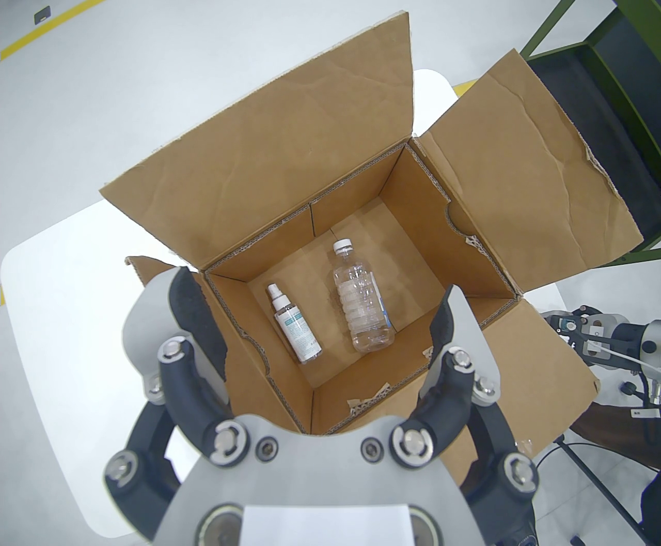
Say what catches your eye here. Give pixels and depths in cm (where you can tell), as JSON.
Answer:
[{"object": "clear plastic bottle", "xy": [362, 311]}, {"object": "open cardboard box", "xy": [356, 201]}, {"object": "small spray bottle", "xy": [294, 323], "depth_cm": 39.1}]

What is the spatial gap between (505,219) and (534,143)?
0.078 m

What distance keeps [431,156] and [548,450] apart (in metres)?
1.406

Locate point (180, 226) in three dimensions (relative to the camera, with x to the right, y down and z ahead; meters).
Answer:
(-0.136, -0.046, 0.234)

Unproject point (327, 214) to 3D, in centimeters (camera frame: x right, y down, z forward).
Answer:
(0.9, -8.9, 36.4)

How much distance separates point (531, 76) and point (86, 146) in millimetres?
1642

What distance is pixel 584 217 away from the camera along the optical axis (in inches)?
8.71

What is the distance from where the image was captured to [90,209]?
1.455 feet

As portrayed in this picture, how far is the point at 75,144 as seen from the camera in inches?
42.70

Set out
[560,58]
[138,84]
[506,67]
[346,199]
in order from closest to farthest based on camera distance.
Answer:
[506,67] < [346,199] < [560,58] < [138,84]

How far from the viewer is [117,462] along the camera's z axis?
6.4cm

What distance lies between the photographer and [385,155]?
297mm

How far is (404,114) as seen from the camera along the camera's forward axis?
26.9cm

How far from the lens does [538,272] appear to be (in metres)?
0.263

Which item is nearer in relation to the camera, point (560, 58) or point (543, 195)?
point (543, 195)

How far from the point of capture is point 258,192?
0.818 ft

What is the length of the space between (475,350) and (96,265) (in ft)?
1.928

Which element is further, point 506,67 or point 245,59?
point 245,59
